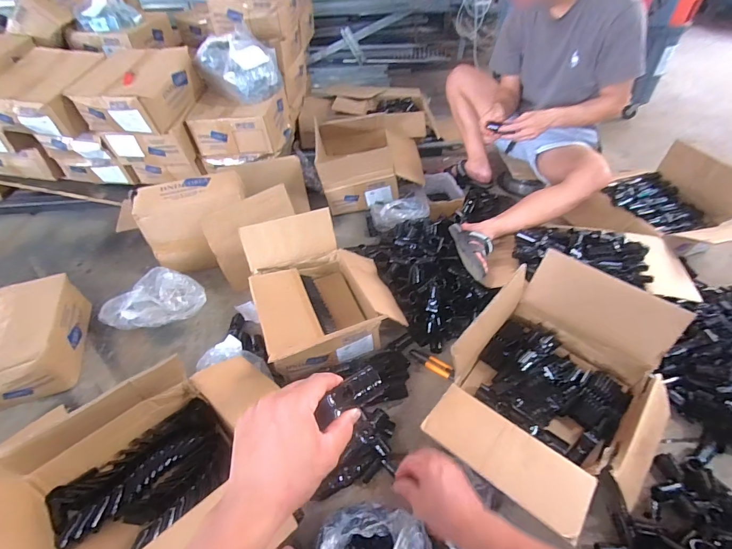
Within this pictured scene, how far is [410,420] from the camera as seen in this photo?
2.924 ft

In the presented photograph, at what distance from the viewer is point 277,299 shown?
1.031 metres

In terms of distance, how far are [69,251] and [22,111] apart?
0.496 m

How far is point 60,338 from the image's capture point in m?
0.998

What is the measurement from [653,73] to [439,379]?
7.179 ft

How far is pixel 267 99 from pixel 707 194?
1536mm

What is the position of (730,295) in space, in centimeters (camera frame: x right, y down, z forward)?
(102.4, 5.9, 106.3)

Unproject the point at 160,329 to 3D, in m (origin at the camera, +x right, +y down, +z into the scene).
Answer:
(-0.611, 0.162, 1.128)

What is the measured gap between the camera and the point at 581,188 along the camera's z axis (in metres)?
1.143

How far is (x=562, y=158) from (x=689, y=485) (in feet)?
3.504

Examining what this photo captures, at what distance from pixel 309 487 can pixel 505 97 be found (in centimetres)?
160.1

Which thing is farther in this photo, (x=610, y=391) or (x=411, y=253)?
(x=411, y=253)

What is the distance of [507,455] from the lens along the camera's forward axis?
712 millimetres

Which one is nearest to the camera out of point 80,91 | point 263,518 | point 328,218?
point 263,518

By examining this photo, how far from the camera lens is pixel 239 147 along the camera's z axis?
4.492ft

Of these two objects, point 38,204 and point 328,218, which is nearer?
point 328,218

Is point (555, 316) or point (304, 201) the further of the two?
point (304, 201)

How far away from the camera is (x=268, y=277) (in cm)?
109.2

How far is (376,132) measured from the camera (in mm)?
1603

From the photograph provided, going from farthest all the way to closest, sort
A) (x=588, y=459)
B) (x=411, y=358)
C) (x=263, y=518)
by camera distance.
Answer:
(x=411, y=358), (x=588, y=459), (x=263, y=518)

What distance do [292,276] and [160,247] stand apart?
1.520 ft

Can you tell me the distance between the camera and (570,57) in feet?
4.189

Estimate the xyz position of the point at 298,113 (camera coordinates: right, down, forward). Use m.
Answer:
(-0.314, -0.745, 1.751)
